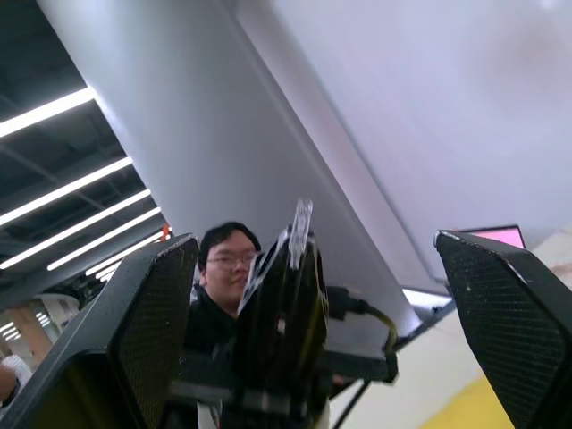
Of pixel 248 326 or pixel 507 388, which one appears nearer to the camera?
pixel 507 388

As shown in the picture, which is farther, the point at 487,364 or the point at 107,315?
the point at 487,364

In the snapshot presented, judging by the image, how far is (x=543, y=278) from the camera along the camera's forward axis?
67mm

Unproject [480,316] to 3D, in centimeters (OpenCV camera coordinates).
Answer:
(4.6, 2.5, 8.3)

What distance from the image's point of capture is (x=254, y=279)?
12.9 centimetres

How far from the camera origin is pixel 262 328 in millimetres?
124

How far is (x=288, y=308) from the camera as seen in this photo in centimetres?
12.0

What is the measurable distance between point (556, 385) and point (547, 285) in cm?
1.7

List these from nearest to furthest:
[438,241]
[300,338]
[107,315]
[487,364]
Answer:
1. [107,315]
2. [487,364]
3. [438,241]
4. [300,338]

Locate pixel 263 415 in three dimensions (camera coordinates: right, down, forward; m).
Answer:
(-0.009, 0.077, 0.133)

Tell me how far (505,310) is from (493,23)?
96.8cm

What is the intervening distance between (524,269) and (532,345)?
1.4cm

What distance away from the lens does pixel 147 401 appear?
2.67 inches

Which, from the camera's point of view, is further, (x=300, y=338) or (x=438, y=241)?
(x=300, y=338)

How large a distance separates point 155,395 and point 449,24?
1.05 metres

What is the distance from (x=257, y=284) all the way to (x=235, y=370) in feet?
0.14

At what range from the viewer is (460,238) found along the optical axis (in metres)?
0.09

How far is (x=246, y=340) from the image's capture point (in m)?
0.13

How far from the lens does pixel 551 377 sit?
2.42 inches

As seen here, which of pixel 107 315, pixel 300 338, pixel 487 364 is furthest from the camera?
pixel 300 338

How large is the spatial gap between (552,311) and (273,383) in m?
0.10

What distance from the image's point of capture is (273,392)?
13.5 cm

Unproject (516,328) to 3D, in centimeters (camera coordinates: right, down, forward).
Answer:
(4.6, 2.3, 7.0)
